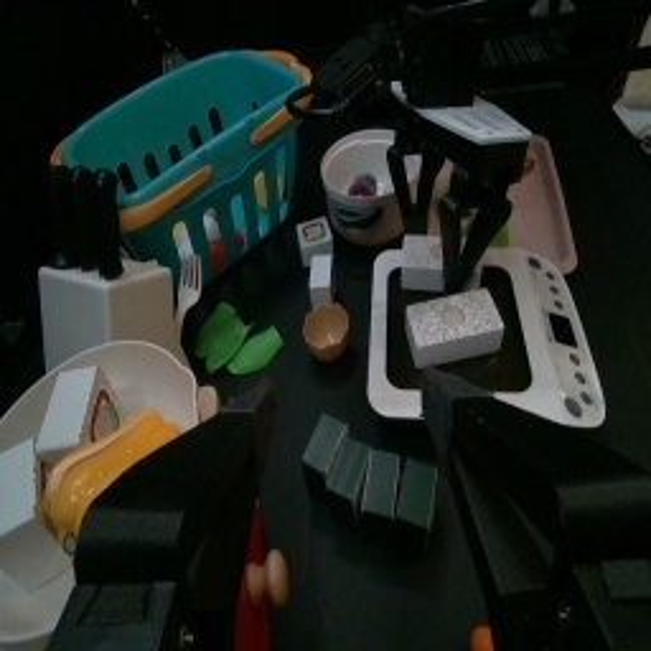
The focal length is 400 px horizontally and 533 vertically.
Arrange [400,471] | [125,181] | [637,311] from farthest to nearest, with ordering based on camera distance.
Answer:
[125,181], [637,311], [400,471]

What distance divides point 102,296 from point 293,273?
0.204m

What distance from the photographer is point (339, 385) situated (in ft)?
1.135

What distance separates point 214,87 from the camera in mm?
501

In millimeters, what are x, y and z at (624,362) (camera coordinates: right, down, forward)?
(245, 21, 326)

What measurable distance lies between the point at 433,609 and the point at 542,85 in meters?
0.578

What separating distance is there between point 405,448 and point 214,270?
24.7 centimetres

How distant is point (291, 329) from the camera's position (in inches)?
15.25

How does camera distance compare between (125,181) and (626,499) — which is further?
(125,181)

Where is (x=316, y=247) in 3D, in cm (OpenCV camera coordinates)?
(-1.1, -6.4, 42.3)

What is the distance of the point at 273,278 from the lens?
0.428 m

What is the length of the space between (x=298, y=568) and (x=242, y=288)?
0.754 feet

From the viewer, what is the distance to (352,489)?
0.851ft

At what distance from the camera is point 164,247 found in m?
0.360

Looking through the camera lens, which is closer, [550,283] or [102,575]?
[102,575]

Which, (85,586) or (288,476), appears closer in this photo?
(85,586)

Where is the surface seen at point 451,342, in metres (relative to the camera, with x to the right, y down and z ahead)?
(0.093, 0.008, 0.298)

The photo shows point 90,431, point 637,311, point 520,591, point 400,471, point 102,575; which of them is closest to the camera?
point 102,575

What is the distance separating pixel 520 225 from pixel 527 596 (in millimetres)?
385

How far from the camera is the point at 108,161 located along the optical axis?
1.453 ft

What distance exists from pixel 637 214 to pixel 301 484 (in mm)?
404

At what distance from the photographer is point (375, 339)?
32.9cm

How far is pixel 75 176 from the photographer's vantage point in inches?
10.27
